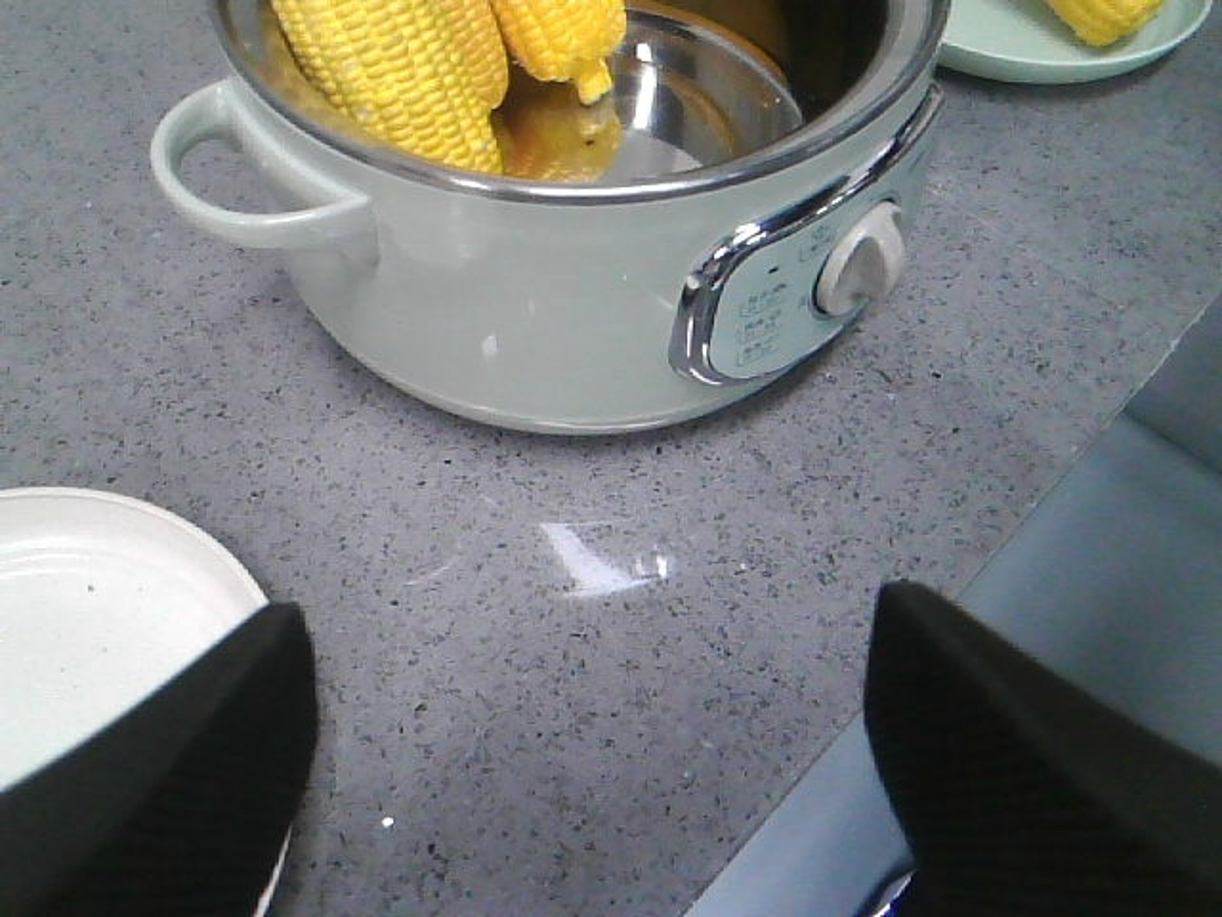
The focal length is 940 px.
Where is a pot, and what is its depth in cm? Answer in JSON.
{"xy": [638, 297], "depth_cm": 27.7}
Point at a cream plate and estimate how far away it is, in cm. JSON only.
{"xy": [999, 39], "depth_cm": 49.0}
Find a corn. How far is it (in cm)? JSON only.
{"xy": [562, 39], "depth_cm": 34.8}
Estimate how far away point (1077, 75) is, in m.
0.458
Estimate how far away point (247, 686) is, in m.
0.097
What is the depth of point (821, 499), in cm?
35.3
